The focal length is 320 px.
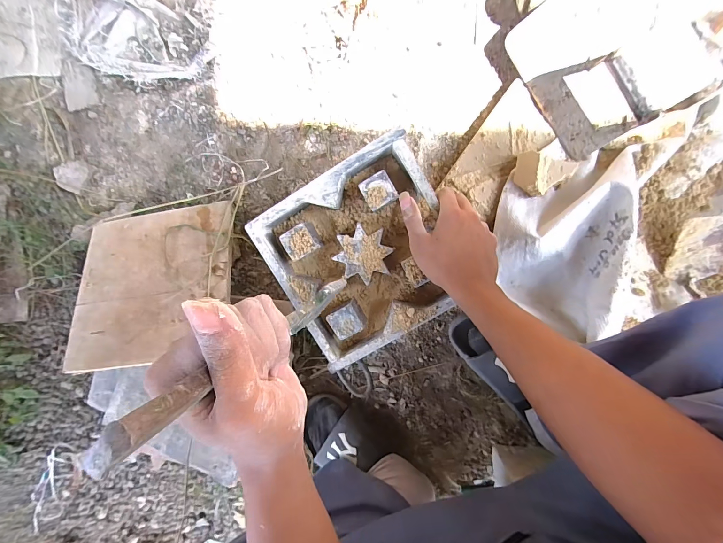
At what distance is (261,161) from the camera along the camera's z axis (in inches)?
21.39

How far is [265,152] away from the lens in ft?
1.77

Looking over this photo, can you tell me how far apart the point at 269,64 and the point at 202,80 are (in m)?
0.12

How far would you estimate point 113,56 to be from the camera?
531mm

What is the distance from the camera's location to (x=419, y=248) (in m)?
0.38

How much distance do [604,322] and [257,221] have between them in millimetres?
468

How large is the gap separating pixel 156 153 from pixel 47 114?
192 mm

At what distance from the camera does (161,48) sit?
1.726ft

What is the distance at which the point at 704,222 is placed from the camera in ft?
1.47

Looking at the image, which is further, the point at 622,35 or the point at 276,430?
the point at 622,35

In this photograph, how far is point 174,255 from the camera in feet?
1.70

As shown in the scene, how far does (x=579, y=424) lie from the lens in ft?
0.84

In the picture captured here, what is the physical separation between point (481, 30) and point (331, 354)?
1.722 ft

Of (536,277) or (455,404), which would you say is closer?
(536,277)

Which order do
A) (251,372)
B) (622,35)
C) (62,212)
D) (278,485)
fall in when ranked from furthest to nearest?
(62,212), (622,35), (278,485), (251,372)

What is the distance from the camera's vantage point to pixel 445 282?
14.58 inches

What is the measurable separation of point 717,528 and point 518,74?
52.3 centimetres

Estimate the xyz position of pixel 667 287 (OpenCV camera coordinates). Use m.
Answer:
(0.485, 0.026, 0.515)

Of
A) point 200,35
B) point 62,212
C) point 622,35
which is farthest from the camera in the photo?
point 62,212

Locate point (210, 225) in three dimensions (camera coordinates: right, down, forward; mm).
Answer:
(-248, -76, 532)

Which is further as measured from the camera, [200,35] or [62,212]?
[62,212]

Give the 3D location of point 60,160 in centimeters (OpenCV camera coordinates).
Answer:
(-52.3, -19.3, 56.4)

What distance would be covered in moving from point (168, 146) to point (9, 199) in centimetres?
30.6
